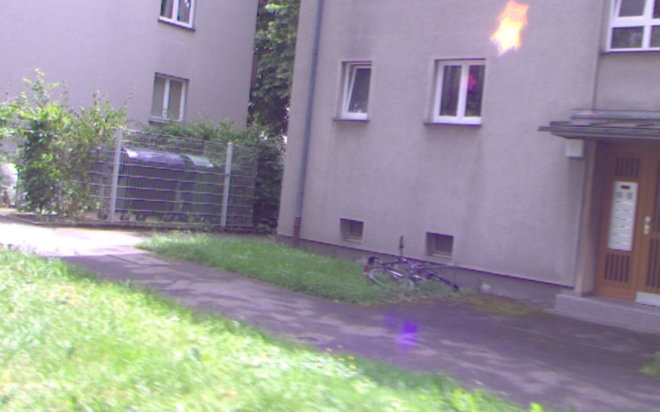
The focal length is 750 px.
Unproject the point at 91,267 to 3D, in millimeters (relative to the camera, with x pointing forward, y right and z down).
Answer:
(9671, -2895, 729)

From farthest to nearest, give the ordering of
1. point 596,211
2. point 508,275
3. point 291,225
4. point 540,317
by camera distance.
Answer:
point 291,225 > point 508,275 > point 596,211 > point 540,317

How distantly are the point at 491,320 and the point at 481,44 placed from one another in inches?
174

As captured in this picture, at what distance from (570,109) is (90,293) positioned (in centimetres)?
667

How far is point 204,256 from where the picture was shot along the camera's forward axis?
36.2ft

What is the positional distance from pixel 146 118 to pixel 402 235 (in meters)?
11.7

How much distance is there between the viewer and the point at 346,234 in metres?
13.2

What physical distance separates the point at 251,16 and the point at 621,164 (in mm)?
16096

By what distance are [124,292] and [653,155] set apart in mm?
6951

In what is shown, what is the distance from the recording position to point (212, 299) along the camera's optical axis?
8473mm

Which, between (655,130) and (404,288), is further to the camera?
(404,288)

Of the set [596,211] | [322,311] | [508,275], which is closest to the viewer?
[322,311]

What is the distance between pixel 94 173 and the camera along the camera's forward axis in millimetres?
13909

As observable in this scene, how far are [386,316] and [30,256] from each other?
4082 millimetres

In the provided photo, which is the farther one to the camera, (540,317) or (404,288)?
(404,288)

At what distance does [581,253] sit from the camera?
32.7ft

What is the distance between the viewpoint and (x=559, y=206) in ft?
33.4

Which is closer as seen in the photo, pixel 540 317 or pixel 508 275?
pixel 540 317

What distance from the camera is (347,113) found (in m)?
13.4

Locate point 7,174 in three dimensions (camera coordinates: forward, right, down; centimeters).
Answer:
(1648, -658, -63)

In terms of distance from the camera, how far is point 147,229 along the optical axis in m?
14.4

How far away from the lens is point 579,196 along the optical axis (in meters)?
9.96

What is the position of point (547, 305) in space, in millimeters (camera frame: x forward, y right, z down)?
(10300, 3091, 1363)
